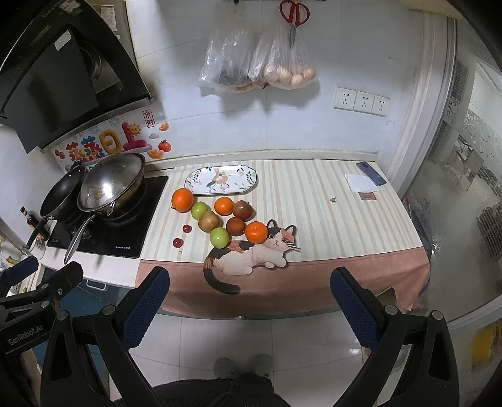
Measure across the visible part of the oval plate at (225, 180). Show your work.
Actual size: about 28.3 cm
Edges: (185, 182), (257, 178)
Size in the image = sqrt((257 - 185)^2 + (182 - 178)^2) = 72 px
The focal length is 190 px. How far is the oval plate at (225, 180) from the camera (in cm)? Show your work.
Distance from the camera = focal length * actual size / size in the image = 190 * 28.3 / 72 = 74.7 cm
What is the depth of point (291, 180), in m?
0.736
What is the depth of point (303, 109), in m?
0.651
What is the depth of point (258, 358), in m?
0.919
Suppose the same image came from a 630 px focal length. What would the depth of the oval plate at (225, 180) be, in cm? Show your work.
Distance from the camera = focal length * actual size / size in the image = 630 * 28.3 / 72 = 247.6 cm
